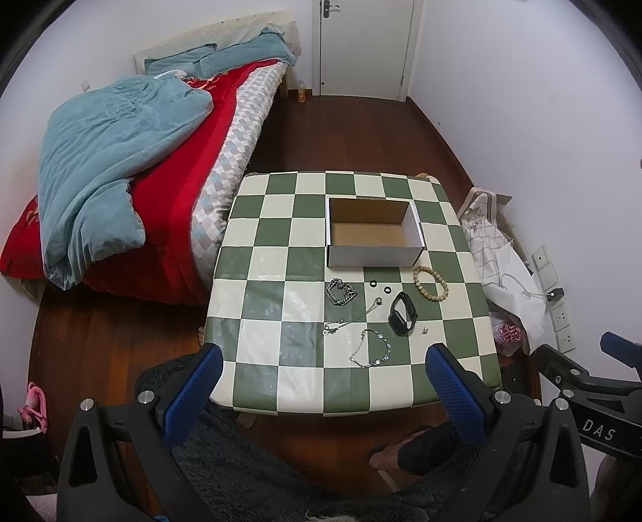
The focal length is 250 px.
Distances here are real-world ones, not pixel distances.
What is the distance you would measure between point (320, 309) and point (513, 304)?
69.1 cm

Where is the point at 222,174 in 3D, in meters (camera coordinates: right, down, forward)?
(-0.286, -0.279, 0.619)

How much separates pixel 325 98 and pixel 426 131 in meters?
1.01

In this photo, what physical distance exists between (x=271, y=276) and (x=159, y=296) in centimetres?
46.3

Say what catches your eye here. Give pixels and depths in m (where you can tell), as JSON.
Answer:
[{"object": "crystal bracelet", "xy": [370, 348]}, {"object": "tiny earring", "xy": [425, 330], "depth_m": 0.417}, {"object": "checkered table", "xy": [281, 257], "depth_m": 0.492}, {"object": "closed door", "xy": [364, 44]}, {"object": "thin necklace", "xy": [352, 318]}, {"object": "black fitness band", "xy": [403, 313]}]

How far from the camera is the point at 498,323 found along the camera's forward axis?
73.2 cm

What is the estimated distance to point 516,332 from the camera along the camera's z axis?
651 mm

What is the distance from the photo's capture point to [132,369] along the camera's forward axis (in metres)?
0.74

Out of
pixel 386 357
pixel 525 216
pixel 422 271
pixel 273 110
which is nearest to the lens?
pixel 386 357

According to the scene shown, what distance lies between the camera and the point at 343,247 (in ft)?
1.40

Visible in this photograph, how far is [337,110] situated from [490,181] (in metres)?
1.39

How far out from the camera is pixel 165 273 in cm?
57.4

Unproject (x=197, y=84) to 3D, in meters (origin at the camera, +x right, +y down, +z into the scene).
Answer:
(-0.865, -1.296, 1.156)

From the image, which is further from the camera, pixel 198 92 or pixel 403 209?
pixel 198 92

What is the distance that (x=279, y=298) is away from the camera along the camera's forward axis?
1.467 ft

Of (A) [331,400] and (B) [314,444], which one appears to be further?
(B) [314,444]

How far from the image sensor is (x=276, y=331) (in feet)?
1.36

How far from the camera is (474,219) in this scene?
2.848 ft
